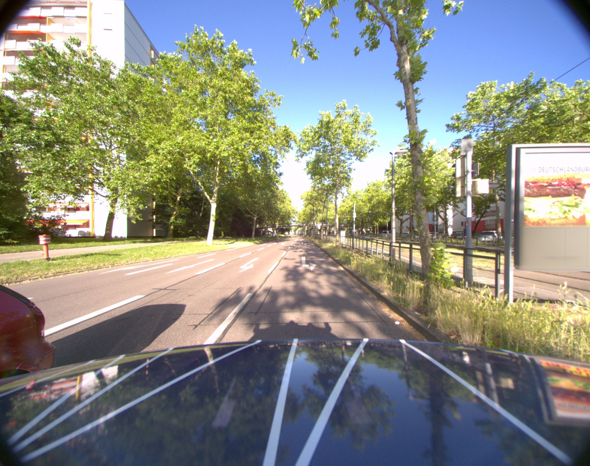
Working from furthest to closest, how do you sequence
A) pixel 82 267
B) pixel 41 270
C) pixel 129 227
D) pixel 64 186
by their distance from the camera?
pixel 129 227, pixel 64 186, pixel 82 267, pixel 41 270

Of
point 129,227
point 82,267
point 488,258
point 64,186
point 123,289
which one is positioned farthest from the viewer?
point 129,227

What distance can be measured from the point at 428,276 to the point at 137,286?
8.79 meters

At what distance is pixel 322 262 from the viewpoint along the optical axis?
1161 centimetres

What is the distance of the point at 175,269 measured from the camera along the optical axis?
10.7 metres

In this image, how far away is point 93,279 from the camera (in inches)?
333

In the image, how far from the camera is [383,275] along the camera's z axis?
22.4ft

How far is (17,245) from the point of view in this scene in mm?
13929

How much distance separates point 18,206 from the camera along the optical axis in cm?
1553

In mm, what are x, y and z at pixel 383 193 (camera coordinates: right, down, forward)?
(17393, -8322, 41401)

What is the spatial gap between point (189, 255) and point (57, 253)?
745cm

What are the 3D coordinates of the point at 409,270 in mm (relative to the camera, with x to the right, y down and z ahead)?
(3507, 1080, 6400)

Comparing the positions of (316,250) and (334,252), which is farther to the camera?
(316,250)

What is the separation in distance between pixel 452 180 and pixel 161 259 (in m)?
35.9

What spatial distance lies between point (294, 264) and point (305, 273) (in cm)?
288

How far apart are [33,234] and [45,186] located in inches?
258

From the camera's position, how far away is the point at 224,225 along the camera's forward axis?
46132 mm

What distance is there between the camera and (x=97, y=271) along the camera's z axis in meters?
9.94

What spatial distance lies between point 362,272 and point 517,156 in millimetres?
4653

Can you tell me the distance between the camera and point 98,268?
401 inches

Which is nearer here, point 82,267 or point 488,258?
point 488,258

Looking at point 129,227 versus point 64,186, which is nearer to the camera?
point 64,186

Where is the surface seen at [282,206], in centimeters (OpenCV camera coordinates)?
(-332, -685, 4946)
